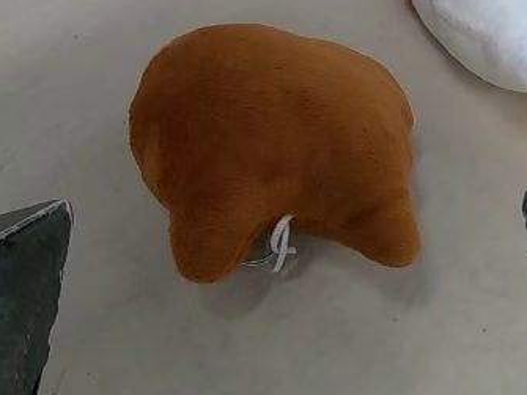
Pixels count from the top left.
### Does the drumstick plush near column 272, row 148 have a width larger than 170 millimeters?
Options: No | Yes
No

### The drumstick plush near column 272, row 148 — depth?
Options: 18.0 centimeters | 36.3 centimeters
18.0 centimeters

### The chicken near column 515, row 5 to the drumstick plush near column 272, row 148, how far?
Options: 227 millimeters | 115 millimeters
115 millimeters

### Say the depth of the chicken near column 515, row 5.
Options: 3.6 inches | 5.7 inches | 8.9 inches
8.9 inches

